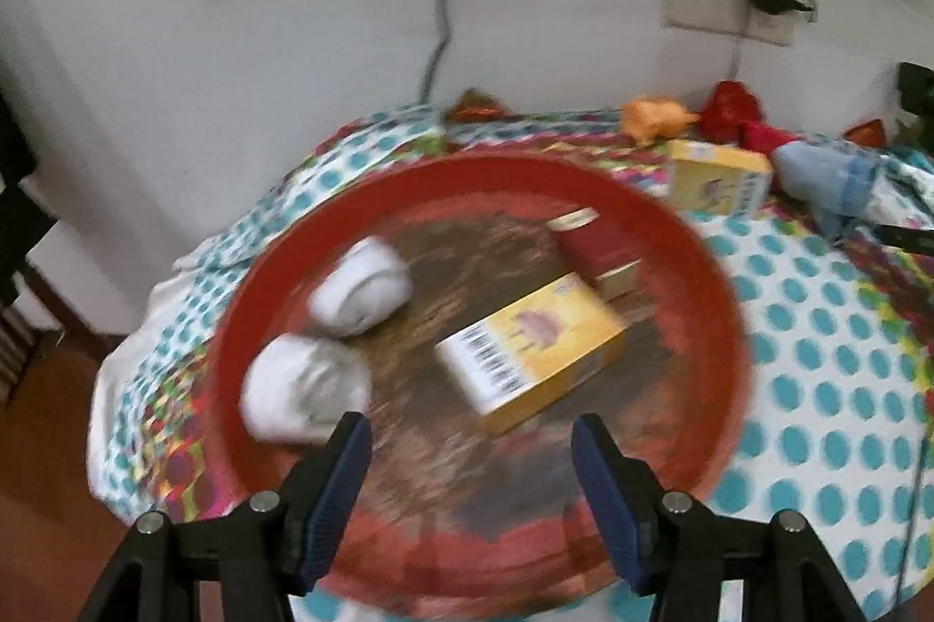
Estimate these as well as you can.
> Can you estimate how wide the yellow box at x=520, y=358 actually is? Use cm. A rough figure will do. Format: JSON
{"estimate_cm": 6}
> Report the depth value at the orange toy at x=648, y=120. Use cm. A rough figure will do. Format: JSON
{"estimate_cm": 36}
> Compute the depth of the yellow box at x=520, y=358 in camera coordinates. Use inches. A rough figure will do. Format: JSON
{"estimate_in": 8}
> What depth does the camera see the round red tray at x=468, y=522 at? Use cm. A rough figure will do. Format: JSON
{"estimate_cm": 19}
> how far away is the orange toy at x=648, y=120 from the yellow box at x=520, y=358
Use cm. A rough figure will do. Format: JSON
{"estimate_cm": 30}
